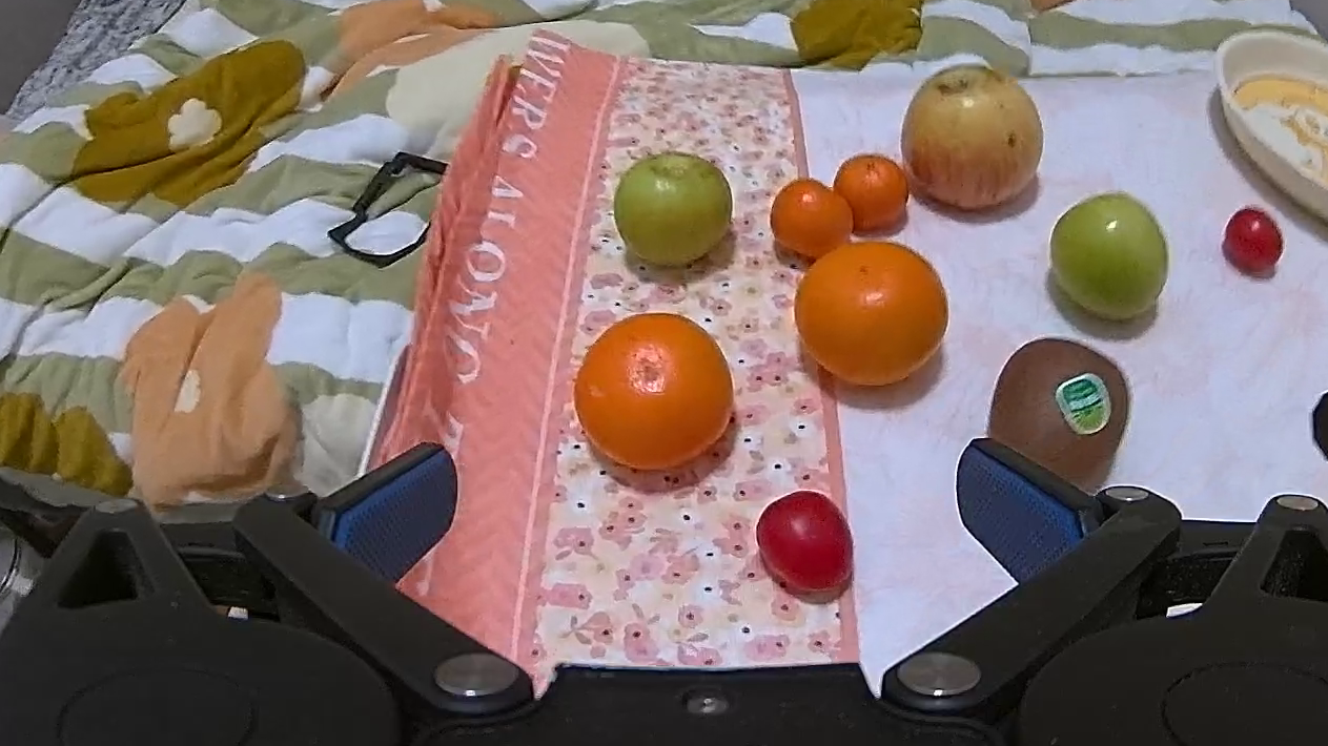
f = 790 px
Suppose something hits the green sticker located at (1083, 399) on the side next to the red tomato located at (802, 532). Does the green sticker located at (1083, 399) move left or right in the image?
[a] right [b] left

a

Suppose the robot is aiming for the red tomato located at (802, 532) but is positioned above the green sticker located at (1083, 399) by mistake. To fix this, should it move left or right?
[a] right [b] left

b

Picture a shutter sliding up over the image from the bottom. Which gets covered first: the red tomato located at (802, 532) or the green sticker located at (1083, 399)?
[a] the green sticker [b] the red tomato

b

